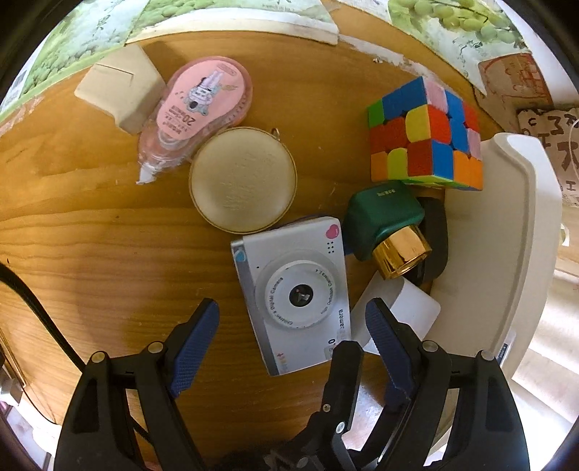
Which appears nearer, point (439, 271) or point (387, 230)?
point (387, 230)

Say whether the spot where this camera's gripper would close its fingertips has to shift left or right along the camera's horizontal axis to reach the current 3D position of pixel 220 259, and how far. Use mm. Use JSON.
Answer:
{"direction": "left", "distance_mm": 39}

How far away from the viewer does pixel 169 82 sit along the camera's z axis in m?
0.08

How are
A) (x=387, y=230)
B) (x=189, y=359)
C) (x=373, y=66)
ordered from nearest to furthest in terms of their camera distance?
(x=189, y=359), (x=387, y=230), (x=373, y=66)

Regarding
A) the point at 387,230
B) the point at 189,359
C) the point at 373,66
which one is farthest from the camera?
the point at 373,66

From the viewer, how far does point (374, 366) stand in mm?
170

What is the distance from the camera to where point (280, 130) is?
0.379 feet

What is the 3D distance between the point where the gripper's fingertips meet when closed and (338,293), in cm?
3.0

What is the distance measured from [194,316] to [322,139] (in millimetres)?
118

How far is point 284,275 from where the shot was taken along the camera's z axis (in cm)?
10.5

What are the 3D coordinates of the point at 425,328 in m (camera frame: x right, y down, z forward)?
(0.099, 0.063, 0.132)

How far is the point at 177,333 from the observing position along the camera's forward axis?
79 mm

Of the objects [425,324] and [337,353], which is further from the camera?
[425,324]

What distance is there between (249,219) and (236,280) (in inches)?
1.59

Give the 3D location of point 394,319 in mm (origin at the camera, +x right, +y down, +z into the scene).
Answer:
(48, 35, 89)

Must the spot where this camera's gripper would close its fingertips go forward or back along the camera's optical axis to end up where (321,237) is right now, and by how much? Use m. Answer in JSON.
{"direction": "back", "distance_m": 0.020}

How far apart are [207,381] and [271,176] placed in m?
0.15

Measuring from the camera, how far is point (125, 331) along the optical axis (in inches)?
4.46

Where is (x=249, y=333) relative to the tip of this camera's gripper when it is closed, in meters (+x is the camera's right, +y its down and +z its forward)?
(-0.026, 0.024, 0.004)

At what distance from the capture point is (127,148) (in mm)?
96

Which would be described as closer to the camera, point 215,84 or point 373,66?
point 215,84

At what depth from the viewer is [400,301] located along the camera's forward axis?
4.67 inches

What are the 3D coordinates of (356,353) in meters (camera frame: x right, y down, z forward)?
(0.036, 0.060, 0.105)

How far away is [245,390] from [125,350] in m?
0.10

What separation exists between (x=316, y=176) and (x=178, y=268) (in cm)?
9.6

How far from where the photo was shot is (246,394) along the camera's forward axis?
0.14m

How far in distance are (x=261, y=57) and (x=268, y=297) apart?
142mm
